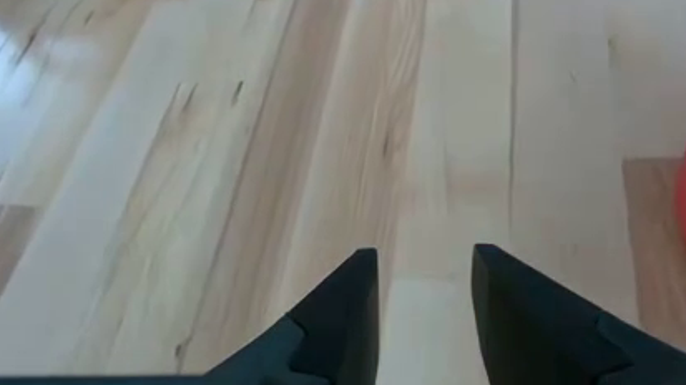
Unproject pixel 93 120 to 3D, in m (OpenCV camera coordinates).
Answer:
(-0.134, -0.039, 0.296)

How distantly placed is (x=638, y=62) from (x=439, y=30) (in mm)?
95

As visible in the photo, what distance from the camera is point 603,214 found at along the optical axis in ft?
0.651

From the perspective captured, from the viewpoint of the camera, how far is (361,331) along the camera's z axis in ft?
0.245

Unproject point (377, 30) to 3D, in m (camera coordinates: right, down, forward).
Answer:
(0.019, -0.085, 0.281)

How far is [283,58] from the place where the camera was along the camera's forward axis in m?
0.286

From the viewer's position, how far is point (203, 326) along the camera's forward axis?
0.216 metres

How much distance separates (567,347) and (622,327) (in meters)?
0.010

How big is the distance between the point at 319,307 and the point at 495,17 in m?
0.230

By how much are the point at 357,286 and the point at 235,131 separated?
19.5 cm

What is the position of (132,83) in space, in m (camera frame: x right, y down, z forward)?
(-0.117, -0.061, 0.305)

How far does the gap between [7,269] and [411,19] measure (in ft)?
0.752

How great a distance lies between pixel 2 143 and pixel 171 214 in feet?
0.420

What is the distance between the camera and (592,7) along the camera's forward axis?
0.254 m

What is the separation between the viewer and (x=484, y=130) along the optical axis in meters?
0.232

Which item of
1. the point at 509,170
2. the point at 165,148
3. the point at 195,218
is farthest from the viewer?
the point at 165,148

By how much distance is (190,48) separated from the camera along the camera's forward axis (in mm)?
310

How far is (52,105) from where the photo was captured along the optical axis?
0.312 metres

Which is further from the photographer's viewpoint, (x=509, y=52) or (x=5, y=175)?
(x=5, y=175)

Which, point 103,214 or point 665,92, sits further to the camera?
point 103,214

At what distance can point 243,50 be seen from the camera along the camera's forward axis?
298mm

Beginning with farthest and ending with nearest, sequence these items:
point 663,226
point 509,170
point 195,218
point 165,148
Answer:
point 165,148, point 195,218, point 509,170, point 663,226

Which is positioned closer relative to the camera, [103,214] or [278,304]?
[278,304]
